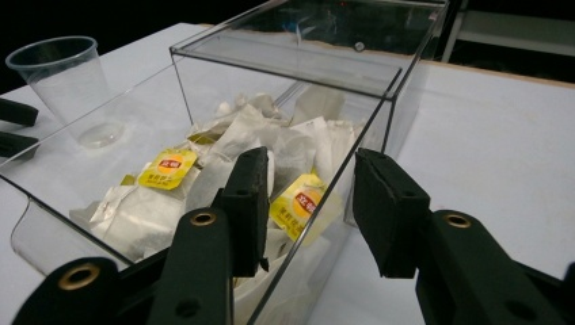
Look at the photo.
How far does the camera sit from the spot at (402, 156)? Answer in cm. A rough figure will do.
about 27 centimeters
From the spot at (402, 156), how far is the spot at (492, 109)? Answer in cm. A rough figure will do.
about 15 centimeters
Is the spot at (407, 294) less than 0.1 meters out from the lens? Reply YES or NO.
NO
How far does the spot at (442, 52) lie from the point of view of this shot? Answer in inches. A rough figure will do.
about 63 inches
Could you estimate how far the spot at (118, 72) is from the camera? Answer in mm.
about 432 millimeters
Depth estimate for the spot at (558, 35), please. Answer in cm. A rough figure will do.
about 136 centimeters
